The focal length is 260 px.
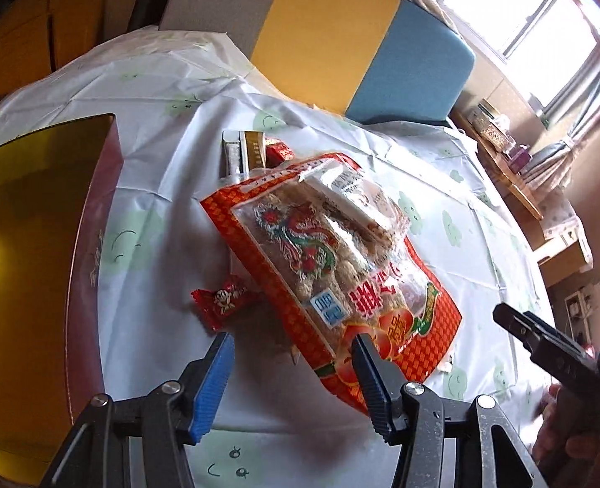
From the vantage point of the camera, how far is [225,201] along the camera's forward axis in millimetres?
170

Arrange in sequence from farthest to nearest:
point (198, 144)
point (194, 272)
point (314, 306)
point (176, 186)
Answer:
point (198, 144) > point (176, 186) > point (194, 272) > point (314, 306)

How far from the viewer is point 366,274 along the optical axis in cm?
16.0

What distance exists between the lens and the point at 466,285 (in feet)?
0.963

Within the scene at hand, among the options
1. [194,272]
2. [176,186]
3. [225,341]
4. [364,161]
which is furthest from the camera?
[364,161]

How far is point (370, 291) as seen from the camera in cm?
15.6

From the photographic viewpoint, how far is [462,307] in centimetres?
26.8

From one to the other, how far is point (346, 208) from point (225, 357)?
0.124 metres

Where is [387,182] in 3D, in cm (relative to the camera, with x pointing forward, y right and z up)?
(32.7, 11.7, 8.4)

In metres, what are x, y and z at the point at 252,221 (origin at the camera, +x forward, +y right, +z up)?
(0.163, -0.030, 0.014)

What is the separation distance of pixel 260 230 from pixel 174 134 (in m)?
0.162

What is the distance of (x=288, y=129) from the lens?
0.300 m

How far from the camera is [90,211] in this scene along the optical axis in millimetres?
120

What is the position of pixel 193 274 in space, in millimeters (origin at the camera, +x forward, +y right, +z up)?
(168, -74, -20)

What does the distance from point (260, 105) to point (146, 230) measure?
9.27 inches

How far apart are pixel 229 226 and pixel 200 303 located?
0.052m

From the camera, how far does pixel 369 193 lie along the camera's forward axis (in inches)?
7.24

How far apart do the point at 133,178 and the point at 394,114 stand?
90.0 cm

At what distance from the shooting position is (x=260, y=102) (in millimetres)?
321

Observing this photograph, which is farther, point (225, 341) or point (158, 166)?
point (158, 166)

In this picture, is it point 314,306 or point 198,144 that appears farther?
point 198,144

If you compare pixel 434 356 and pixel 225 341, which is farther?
pixel 434 356

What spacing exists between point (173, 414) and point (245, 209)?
13.2cm
